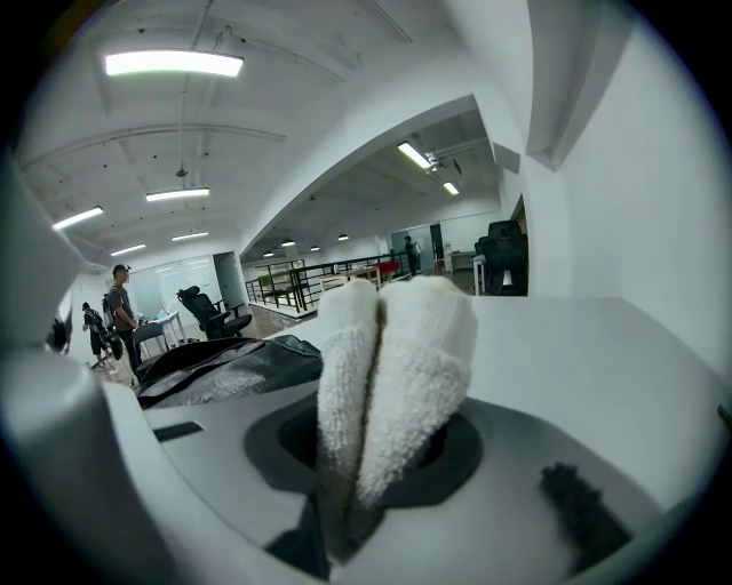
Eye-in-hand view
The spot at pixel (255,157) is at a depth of 2.672 m.
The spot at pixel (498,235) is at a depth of 1.465 m.
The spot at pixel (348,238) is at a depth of 5.313 m.
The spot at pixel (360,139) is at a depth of 1.456 m.
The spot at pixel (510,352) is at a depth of 0.227 m.
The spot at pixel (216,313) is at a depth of 2.034 m.
